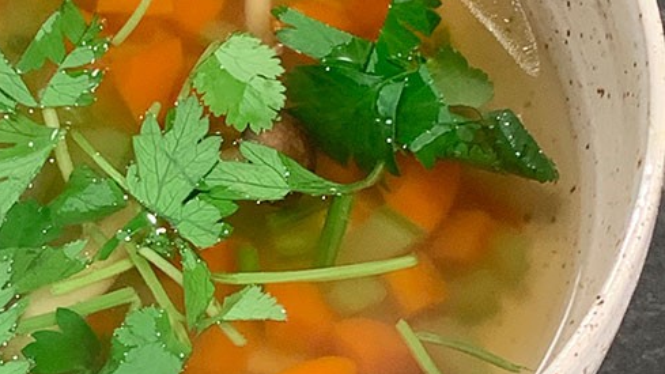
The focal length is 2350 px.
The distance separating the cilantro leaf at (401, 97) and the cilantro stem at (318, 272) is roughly 3 cm.
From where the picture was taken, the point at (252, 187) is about 33 cm away.
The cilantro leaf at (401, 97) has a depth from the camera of 33 cm.
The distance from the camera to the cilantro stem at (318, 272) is 33 cm.
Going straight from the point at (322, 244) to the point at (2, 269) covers 5 cm.
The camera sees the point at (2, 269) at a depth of 32 cm.
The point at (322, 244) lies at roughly 33 cm from the camera.
